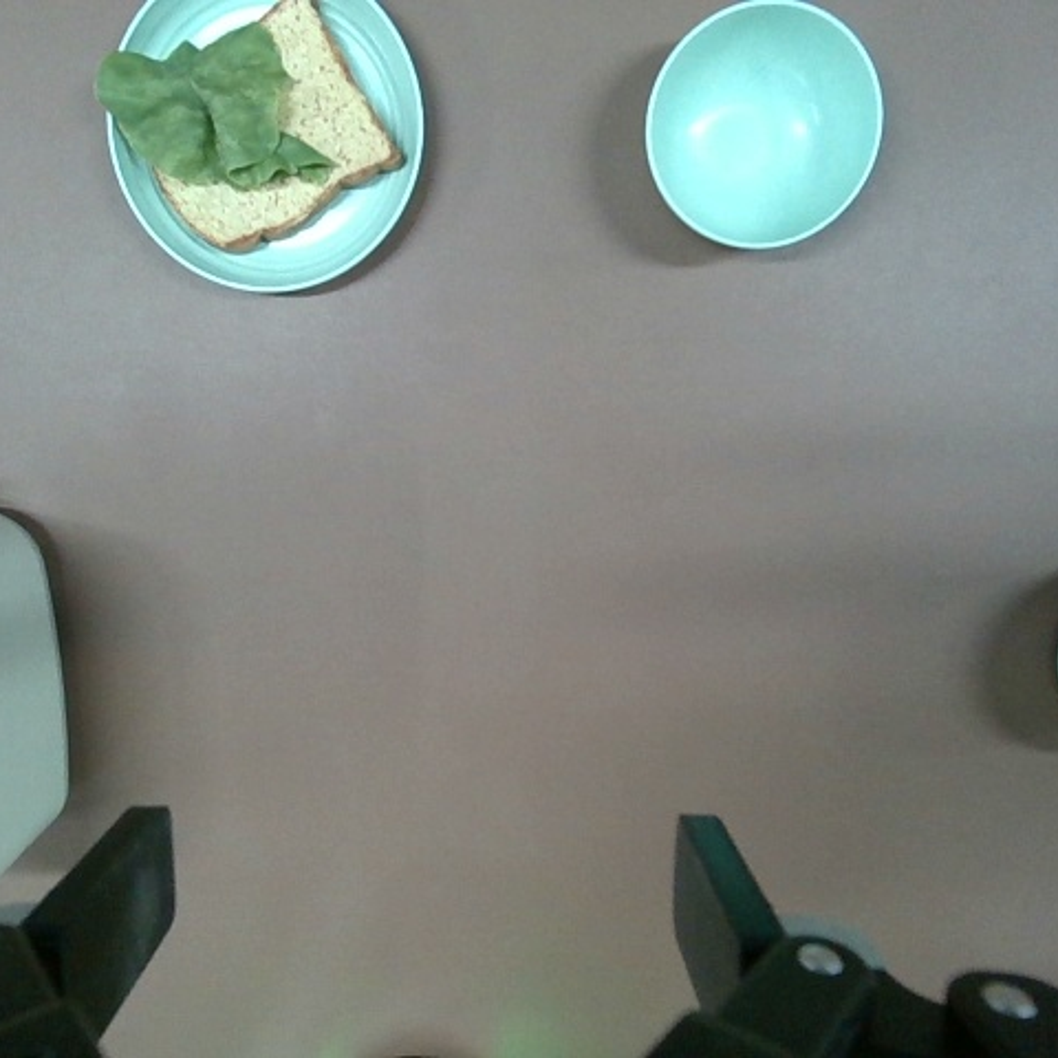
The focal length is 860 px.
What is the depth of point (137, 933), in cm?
13.6
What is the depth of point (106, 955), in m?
0.12
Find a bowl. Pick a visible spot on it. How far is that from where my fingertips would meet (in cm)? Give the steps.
Where the fingertips would meet: pixel (425, 861), depth ≈ 16.4 cm
Bowl: pixel (768, 98), depth ≈ 52.3 cm
Forward = object depth - fingertip depth = 52.3 - 16.4 = 35.9 cm
Right of the fingertips ≈ 18.9 cm
Down from the fingertips ≈ -33.4 cm
Total distance = √(forward² + right² + down²) = √(35.9² + 18.9² + (-33.4)²) = 52.6 cm
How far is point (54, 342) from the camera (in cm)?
58.3
